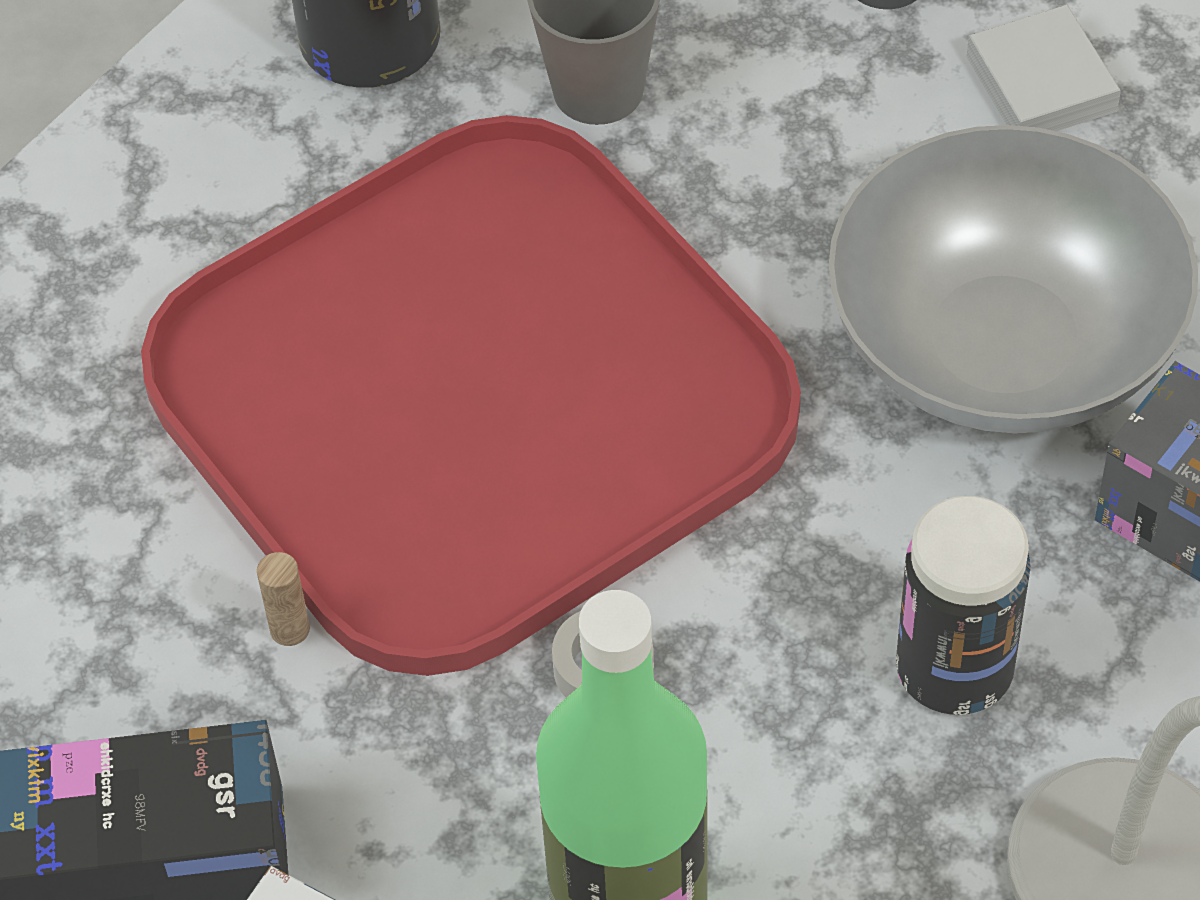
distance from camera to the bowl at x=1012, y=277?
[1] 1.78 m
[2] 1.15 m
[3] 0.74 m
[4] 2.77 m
[1] 1.78 m
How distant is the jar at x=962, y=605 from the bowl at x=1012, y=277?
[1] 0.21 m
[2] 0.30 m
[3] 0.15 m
[2] 0.30 m
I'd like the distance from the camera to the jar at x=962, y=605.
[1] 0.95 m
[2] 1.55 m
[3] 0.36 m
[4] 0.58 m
[2] 1.55 m
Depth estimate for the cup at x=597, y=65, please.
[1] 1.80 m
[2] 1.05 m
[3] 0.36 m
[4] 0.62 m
[1] 1.80 m
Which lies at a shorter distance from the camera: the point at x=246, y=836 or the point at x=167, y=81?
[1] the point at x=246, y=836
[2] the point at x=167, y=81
[1] the point at x=246, y=836
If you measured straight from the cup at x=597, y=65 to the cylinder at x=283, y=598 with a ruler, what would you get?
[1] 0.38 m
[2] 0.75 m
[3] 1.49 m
[1] 0.38 m
